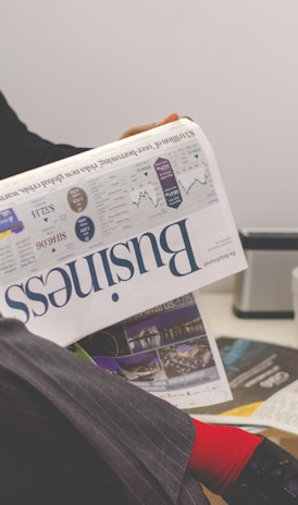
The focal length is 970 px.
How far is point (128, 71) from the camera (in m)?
1.954
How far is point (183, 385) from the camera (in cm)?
160.8
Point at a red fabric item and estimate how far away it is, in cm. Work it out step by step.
Location: (221, 454)
Endpoints: (203, 483), (236, 428)
Span in pixels = √((236 − 203)² + (483 − 428)²) = 64 px
Real span ≈ 9.5 cm
Depth = focal length × real span / span in pixels = 970 × 9.5 / 64 = 144.0 cm
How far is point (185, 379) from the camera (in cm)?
161.0
